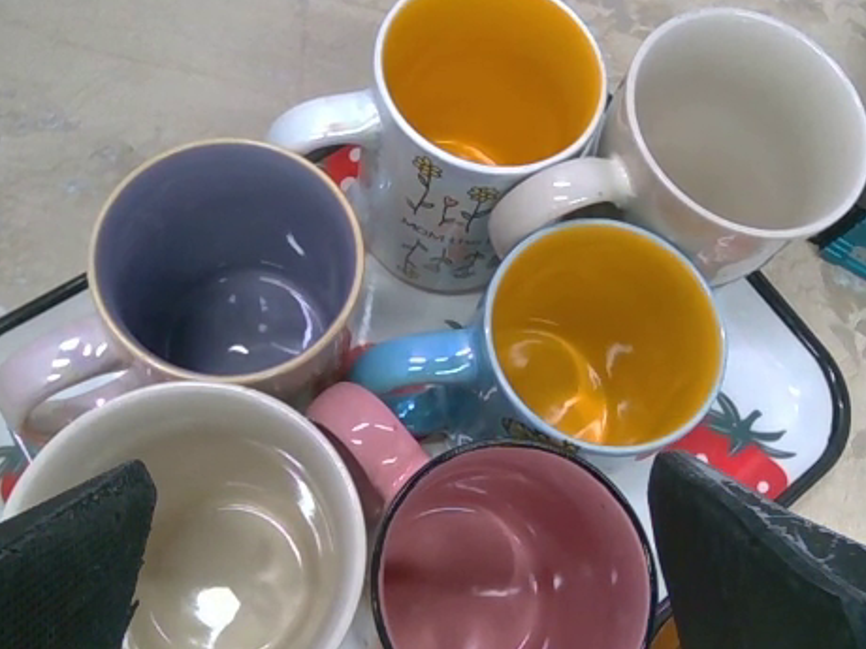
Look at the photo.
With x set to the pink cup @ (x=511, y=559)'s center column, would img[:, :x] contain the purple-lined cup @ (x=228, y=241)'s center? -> Yes.
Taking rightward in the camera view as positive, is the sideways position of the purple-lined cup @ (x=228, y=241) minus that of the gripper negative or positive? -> Negative.
